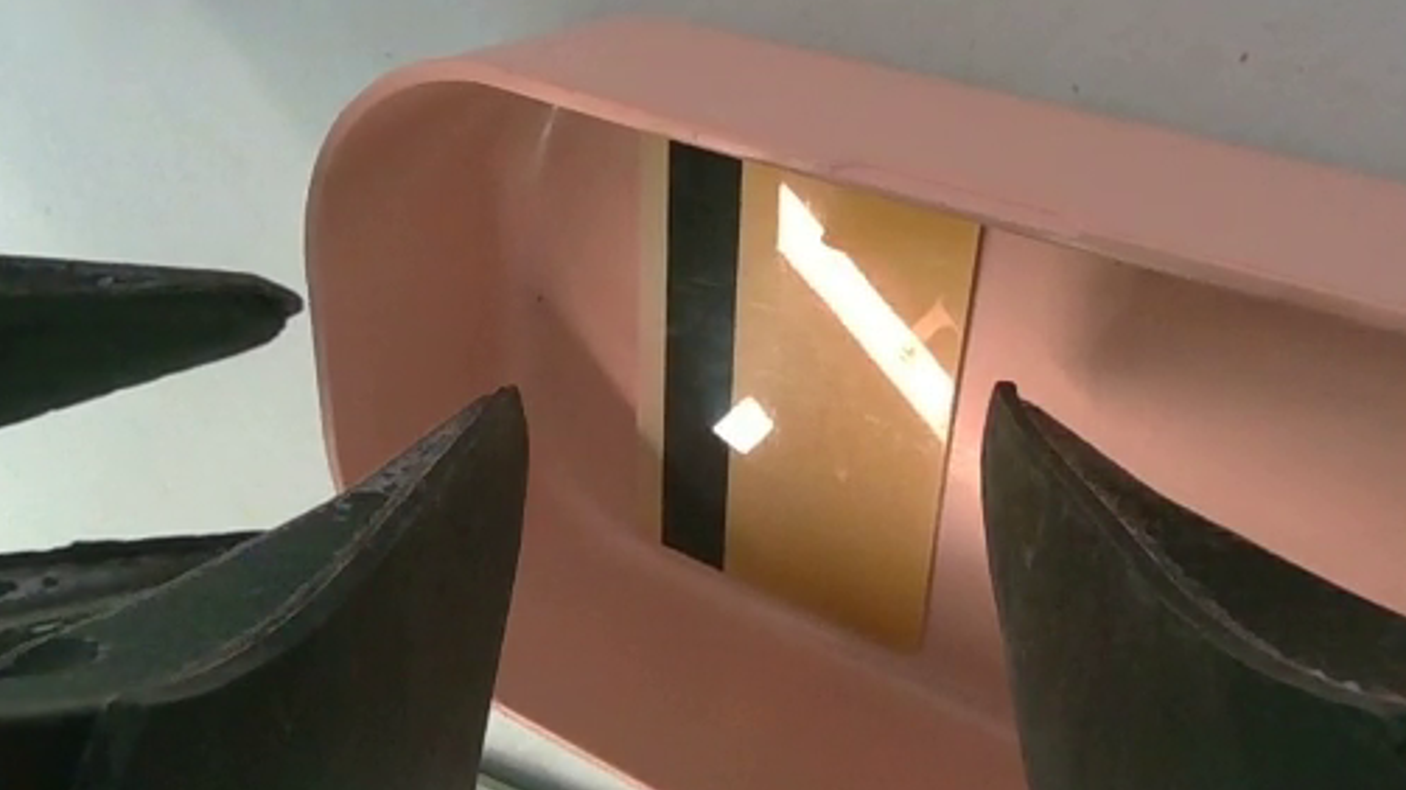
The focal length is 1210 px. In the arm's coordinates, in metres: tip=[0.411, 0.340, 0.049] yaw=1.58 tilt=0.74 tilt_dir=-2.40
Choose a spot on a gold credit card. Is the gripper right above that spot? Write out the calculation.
Gold credit card: pixel (808, 278)
Going straight down, the gripper lands at: (855, 339)
Gap right in the picture ~ -0.007 m
Gap up in the picture ~ 0.008 m
Picture right, in the arm's axes = (cos(yaw), sin(yaw)) = (cos(1.58), sin(1.58)) = (-0.009, 1.000)
Picture up, in the arm's axes = (-sin(yaw), cos(yaw)) = (-1.000, -0.009)
Move = gap right * picture right + gap up * picture up = -0.007 * (-0.009, 1.000) + 0.008 * (-1.000, -0.009) = (-0.008, -0.007) m
Goal = tip + move = (0.411, 0.340) + (-0.008, -0.007) = (0.403, 0.333) m
Length of the move = sqrt((-0.008)**2 + (-0.007)**2) = 0.011 m
Lined up (within 0.02 m)? 0.011 < 0.02, so yes
